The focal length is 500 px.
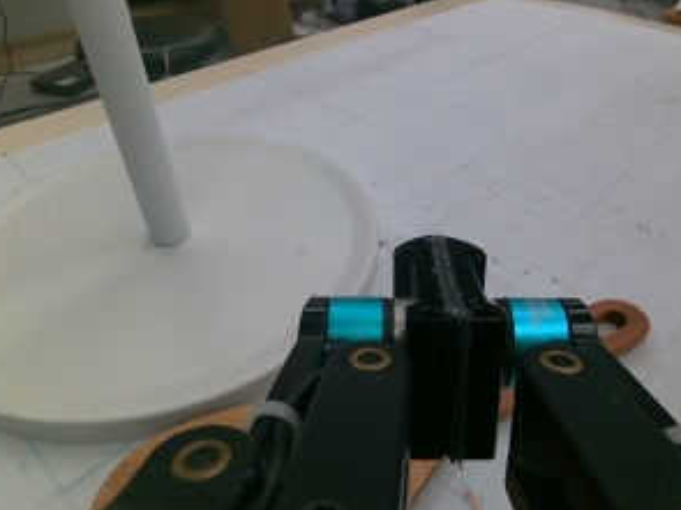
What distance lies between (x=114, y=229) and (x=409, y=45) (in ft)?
1.182

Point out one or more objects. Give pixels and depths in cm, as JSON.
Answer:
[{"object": "spatula", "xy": [635, 326], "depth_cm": 20.3}]

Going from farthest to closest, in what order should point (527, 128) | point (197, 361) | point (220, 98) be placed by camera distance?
point (220, 98) → point (527, 128) → point (197, 361)

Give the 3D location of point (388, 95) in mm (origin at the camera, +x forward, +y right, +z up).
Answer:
(408, 40, 130)

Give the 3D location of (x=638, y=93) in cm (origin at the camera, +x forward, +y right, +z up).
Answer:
(40.2, 25.3, 13.7)

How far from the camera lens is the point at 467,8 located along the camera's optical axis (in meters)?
0.599

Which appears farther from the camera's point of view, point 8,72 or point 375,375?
point 8,72

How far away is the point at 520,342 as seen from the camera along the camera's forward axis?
2.87 inches

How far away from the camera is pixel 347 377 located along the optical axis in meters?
0.060

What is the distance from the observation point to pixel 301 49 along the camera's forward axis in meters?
0.494

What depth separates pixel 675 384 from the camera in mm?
190

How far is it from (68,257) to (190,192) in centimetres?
7.0

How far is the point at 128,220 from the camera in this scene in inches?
10.60

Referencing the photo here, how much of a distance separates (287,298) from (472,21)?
0.471 m

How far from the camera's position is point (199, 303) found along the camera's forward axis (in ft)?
0.729

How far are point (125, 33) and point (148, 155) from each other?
0.161ft

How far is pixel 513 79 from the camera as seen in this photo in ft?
1.402

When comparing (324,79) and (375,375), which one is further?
(324,79)
